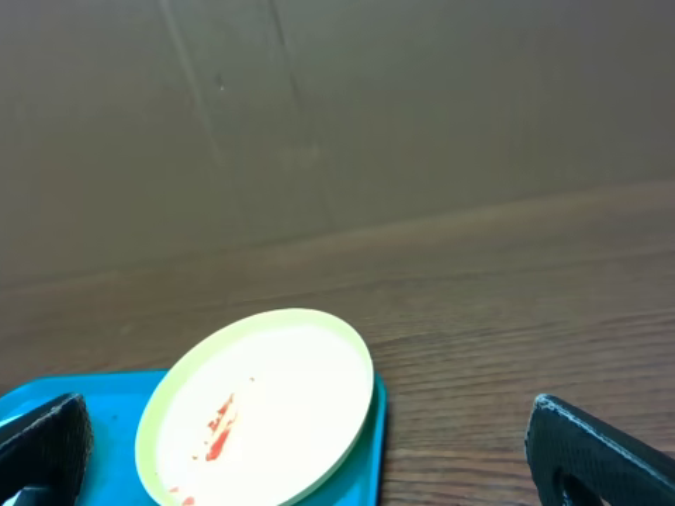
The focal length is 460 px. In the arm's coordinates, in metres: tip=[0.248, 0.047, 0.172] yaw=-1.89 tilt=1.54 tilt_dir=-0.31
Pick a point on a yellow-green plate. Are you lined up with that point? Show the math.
Yellow-green plate: at (262, 401)
Going straight down, the gripper lands: below the image
Offset right in the image ≈ -0.088 m
Offset up in the image ≈ 0.199 m
Image right, in the arm's axes = (cos(yaw), sin(yaw)) = (cos(-1.89), sin(-1.89)) = (-0.314, -0.949)
Image up, in the arm's axes = (-sin(yaw), cos(yaw)) = (0.949, -0.314)
Move = offset right × image right + offset up × image up = -0.088 × (-0.314, -0.949) + 0.199 × (0.949, -0.314) = (0.216, 0.021) m
New position = tip + move = (0.248, 0.047) + (0.216, 0.021) = (0.464, 0.068) m
Distance to move = √(0.216² + 0.021²) = 0.217 m
Lined up (within 0.02 m)? 0.217 ≥ 0.02, so no
